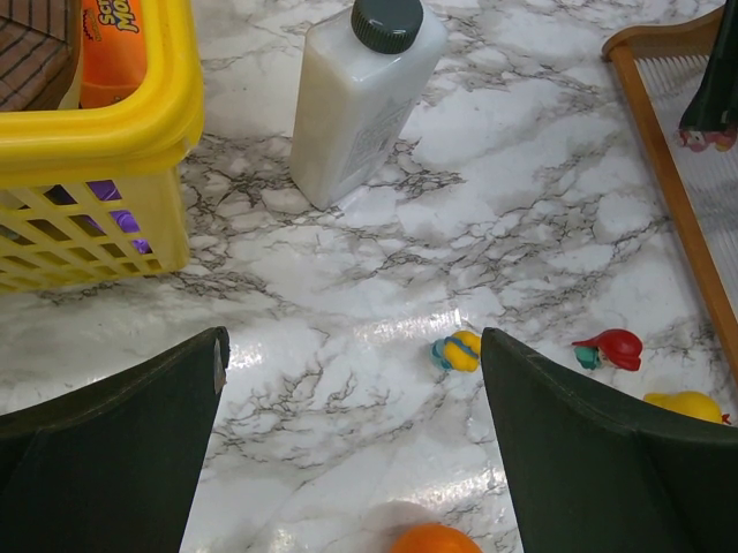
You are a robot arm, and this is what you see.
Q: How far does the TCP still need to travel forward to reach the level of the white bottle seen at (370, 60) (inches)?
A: 6.1
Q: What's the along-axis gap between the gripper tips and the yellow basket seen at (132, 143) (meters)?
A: 0.022
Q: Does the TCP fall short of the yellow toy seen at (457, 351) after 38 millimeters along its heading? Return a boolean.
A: true
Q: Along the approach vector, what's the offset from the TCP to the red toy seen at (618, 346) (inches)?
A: 4.4
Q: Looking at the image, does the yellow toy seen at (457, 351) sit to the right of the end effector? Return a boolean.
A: true
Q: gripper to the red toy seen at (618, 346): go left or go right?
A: right
